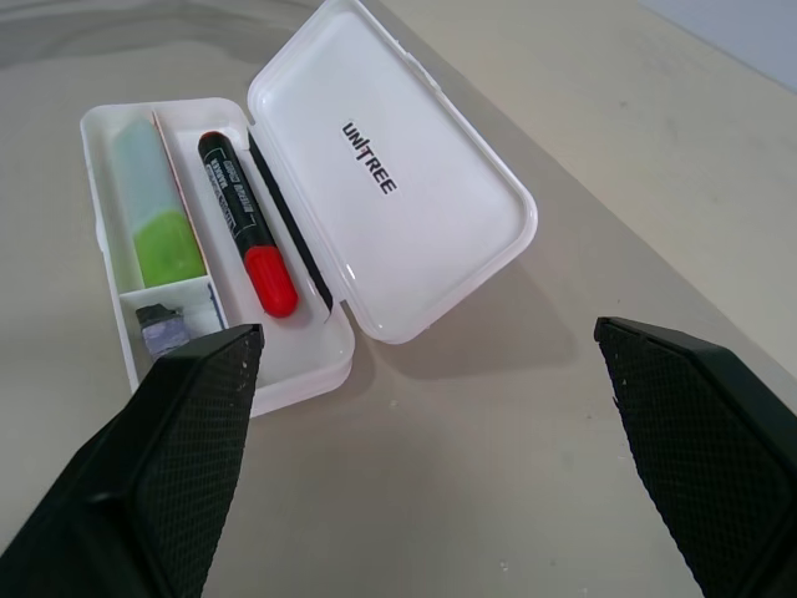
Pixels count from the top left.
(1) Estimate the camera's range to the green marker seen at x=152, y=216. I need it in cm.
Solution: 22 cm
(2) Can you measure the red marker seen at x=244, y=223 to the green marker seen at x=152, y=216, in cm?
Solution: 4 cm
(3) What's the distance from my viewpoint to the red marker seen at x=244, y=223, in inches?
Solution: 9 in
